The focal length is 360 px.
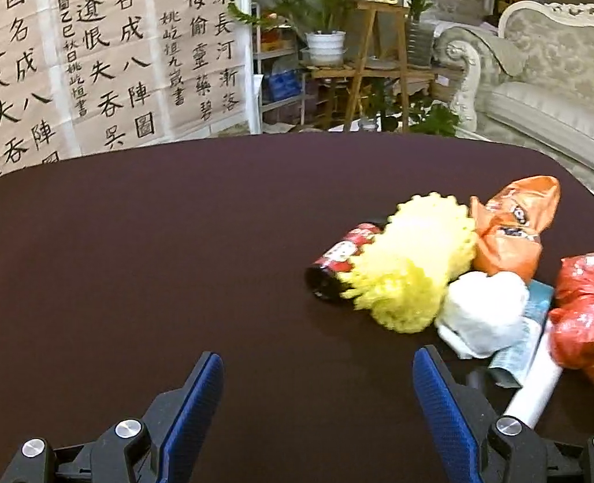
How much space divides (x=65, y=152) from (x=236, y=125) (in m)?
0.593

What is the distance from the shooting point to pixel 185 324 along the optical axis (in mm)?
178

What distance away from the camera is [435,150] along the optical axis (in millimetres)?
346

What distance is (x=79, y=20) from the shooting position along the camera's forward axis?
66.2cm

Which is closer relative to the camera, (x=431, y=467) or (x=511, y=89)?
(x=431, y=467)

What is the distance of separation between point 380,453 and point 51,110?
3.362 feet

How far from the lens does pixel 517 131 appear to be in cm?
136.5

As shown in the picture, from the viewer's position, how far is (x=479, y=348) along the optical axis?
0.144 metres

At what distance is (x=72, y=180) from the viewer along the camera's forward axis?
1.035 ft

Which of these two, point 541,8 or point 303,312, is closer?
point 303,312

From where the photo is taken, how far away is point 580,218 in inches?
10.06

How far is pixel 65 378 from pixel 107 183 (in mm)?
210

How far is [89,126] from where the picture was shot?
2.745 feet

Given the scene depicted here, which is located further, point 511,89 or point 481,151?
point 511,89

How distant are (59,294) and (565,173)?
0.511 m

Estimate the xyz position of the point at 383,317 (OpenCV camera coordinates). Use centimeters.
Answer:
(4.3, 3.8, 16.9)

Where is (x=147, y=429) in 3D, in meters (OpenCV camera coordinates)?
(-0.037, 0.044, 0.071)

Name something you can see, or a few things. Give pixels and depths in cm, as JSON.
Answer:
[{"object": "white paper wad", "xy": [486, 310], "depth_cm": 14.1}, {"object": "dark table", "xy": [111, 284], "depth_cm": 20.0}, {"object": "red crumpled bag", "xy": [585, 316], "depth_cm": 13.0}, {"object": "white tube", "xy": [538, 389], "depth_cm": 12.5}, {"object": "orange wrapper", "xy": [515, 227], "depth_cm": 18.0}, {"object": "dark red can", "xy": [342, 261], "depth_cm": 17.9}]
